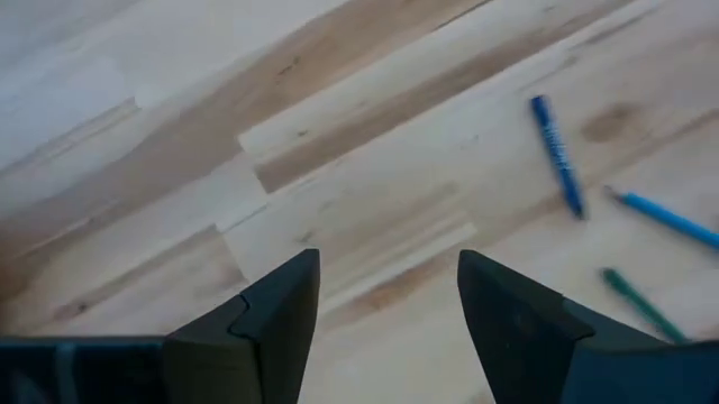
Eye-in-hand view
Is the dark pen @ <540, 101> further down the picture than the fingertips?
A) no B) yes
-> A)
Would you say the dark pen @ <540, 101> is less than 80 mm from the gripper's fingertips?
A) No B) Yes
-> A)
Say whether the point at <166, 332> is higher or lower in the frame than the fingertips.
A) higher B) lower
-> B)
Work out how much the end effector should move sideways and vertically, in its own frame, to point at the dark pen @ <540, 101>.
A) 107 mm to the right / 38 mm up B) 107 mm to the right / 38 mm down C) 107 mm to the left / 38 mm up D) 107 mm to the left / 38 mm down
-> A)
